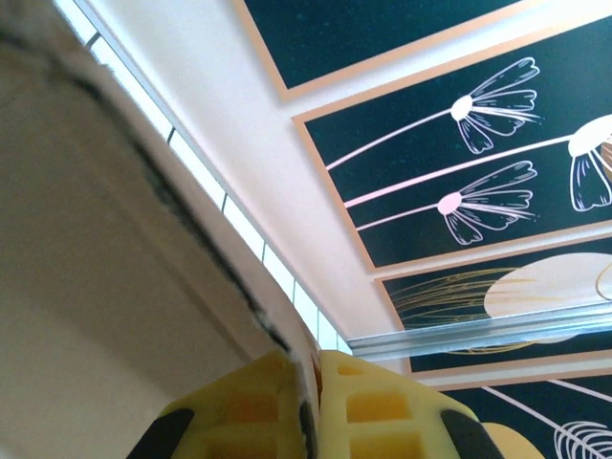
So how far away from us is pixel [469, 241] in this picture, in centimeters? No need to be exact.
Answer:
58 centimeters.
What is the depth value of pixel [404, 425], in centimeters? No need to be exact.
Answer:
6 centimeters.
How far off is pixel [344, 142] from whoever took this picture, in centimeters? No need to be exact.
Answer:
44 centimeters.
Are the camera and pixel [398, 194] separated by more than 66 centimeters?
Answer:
No.
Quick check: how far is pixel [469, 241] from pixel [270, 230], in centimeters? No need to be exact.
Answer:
30 centimeters.
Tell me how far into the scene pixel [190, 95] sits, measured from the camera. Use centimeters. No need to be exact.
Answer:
39 centimeters.
